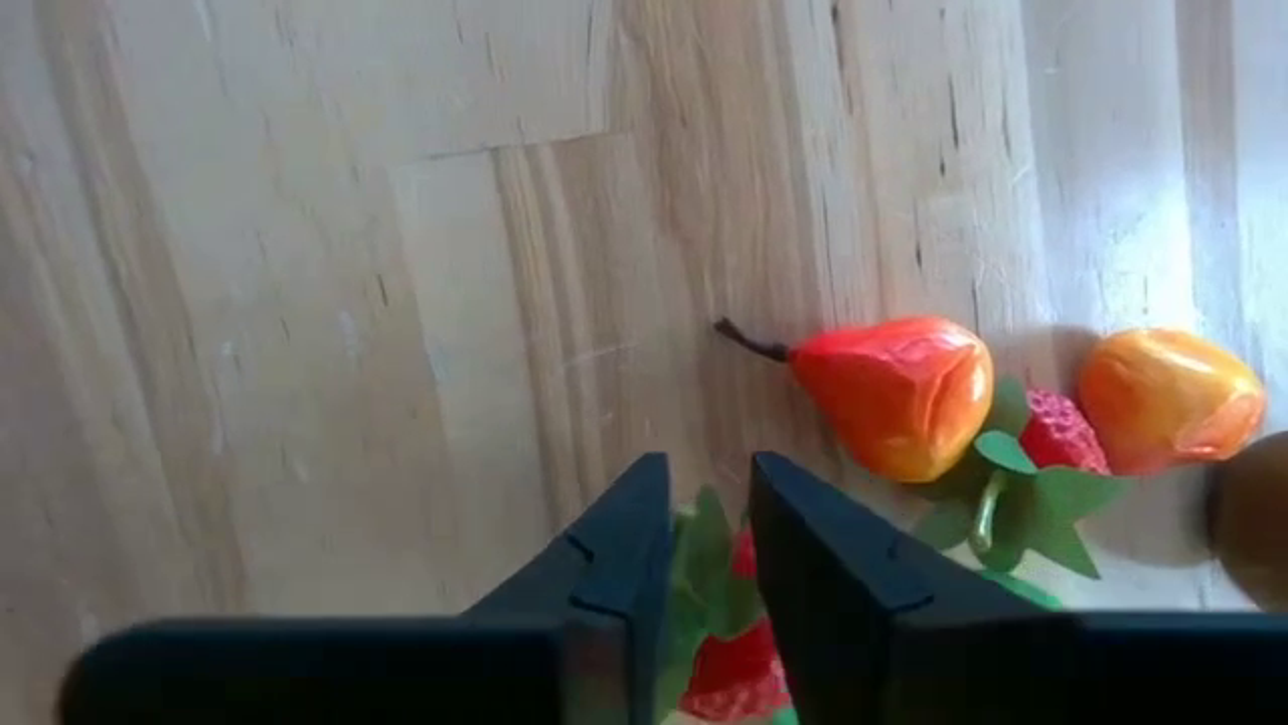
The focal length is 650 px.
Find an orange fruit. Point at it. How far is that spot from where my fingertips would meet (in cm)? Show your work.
Where the fingertips would meet: pixel (719, 472), depth ≈ 10.9 cm
Orange fruit: pixel (1166, 395), depth ≈ 13.3 cm
Forward = object depth − fingertip depth = 13.3 − 10.9 = 2.4 cm
Right of the fingertips ≈ 9.5 cm
Down from the fingertips ≈ -1.1 cm
Total distance = √(forward² + right² + down²) = √(2.4² + 9.5² + (-1.1)²) = 9.9 cm
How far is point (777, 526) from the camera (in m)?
0.086
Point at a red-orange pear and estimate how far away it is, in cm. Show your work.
Position in the image: (898, 393)
Edges: (853, 326), (856, 459)
Size in the image = √((856 − 853)² + (459 − 326)²) = 133 px
True size ≈ 2.4 cm
Depth = focal length × true size / size in the image = 650 × 2.4 / 133 = 11.7 cm
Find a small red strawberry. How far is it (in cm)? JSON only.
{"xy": [729, 655], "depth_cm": 11.1}
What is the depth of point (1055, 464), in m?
0.119
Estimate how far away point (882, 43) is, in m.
0.133
